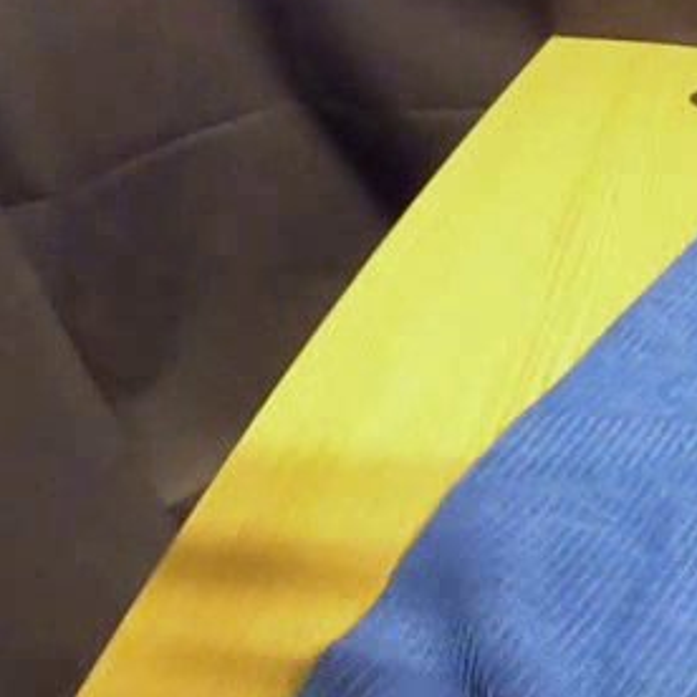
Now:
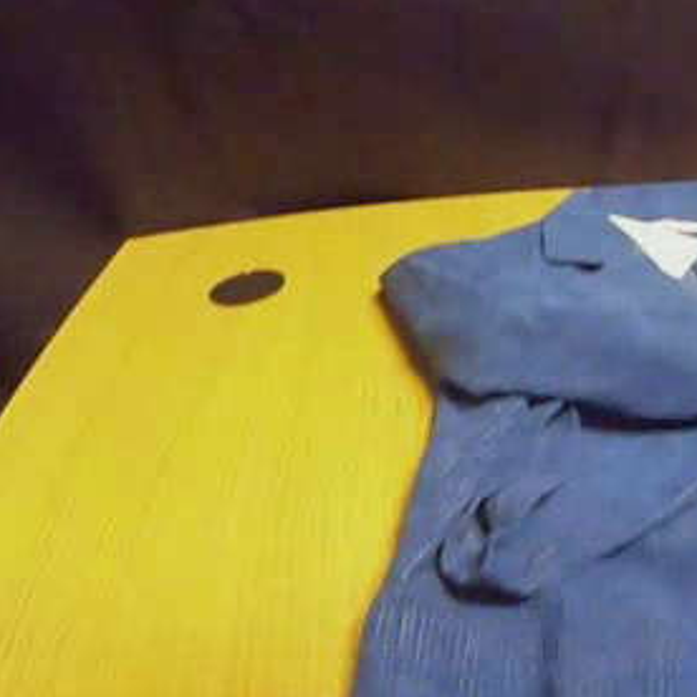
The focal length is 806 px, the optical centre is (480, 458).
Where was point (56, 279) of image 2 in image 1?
[472, 62]
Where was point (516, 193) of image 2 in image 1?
out of view
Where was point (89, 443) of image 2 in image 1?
[595, 216]
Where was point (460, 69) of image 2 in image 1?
out of view
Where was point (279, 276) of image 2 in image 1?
out of view
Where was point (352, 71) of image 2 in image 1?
out of view
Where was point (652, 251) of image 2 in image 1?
out of view
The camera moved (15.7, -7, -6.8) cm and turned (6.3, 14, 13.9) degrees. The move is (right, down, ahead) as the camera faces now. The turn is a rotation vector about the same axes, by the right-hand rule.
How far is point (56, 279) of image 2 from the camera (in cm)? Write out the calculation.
Same point in image 1: (472, 62)
Lens distortion: too large to triangulate
Depth by eye ≈ 63.6 cm
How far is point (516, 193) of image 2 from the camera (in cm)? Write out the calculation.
Same point in image 1: out of view, so can't triangulate
Depth by eye ≈ 64.1 cm
